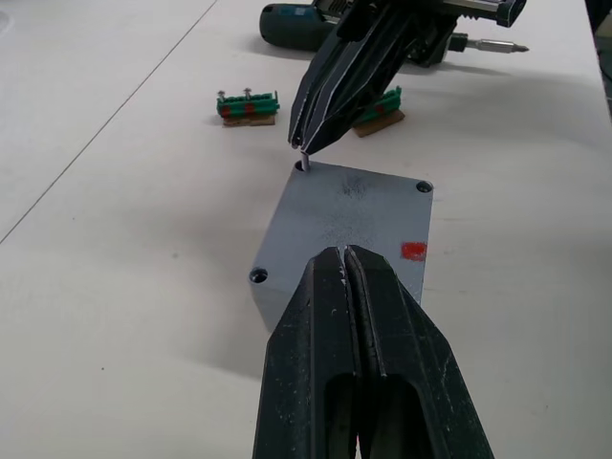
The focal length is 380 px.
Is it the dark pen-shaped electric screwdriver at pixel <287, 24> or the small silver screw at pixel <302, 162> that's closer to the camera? small silver screw
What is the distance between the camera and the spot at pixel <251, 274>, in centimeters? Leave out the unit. 16.7
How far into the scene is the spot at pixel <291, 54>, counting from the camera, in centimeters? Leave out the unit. 35.6
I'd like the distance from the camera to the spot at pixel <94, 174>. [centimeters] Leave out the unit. 27.7
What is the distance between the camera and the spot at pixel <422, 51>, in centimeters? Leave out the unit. 18.4
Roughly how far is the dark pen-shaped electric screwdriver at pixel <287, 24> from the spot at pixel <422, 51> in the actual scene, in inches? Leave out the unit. 7.7
